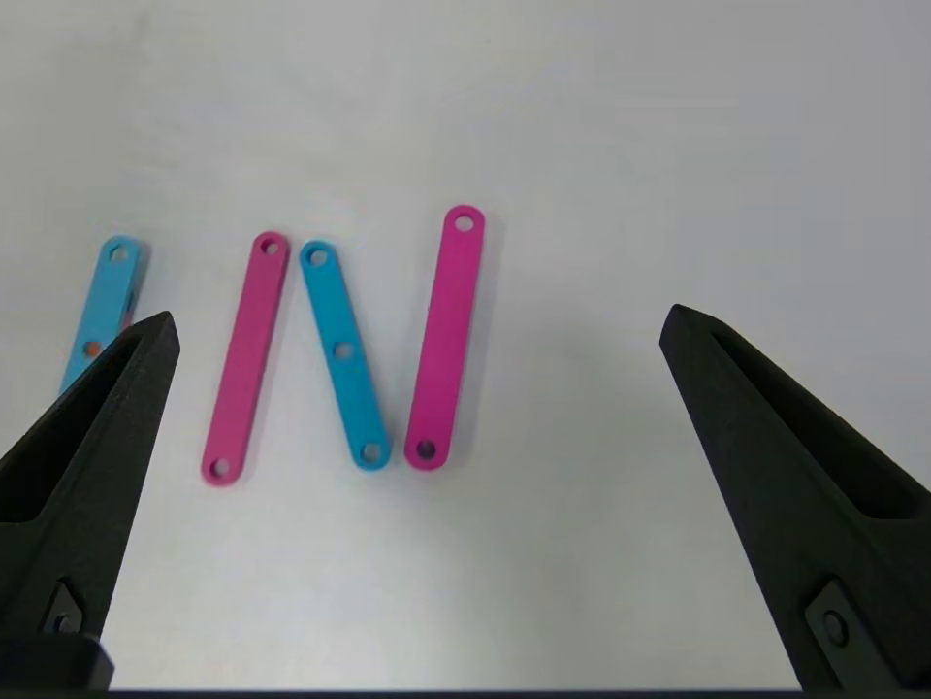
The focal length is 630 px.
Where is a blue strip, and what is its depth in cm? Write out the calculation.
Position in the image: (321, 268)
Edges: (311, 241), (376, 469)
Span in pixels = sqrt((376 - 311)^2 + (469 - 241)^2) = 237 px
Actual span ≈ 11.9 cm
Depth = focal length * actual span / span in pixels = 630 * 11.9 / 237 = 31.6 cm
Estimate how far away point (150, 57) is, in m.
0.37
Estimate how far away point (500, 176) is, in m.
0.33
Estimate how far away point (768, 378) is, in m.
0.10
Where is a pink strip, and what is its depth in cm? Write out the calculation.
Position in the image: (270, 253)
Edges: (217, 485), (276, 233)
Span in pixels = sqrt((276 - 217)^2 + (485 - 233)^2) = 259 px
Actual span ≈ 12.8 cm
Depth = focal length * actual span / span in pixels = 630 * 12.8 / 259 = 31.1 cm
